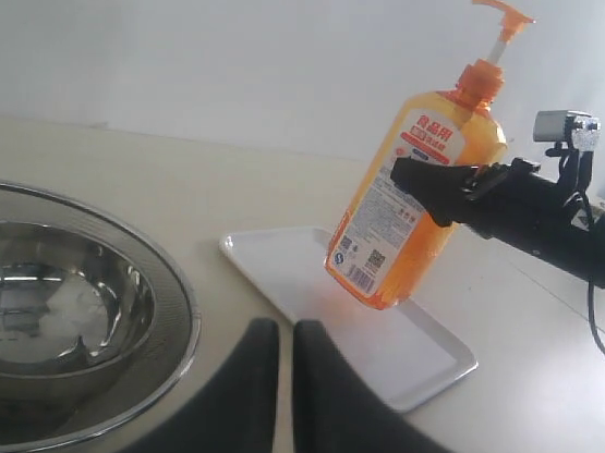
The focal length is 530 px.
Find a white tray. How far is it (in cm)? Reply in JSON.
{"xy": [403, 355], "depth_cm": 51.4}
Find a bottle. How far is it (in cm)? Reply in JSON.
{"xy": [385, 244], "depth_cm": 44.6}
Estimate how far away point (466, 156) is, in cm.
40.6
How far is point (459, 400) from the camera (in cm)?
48.7
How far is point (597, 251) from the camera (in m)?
0.375
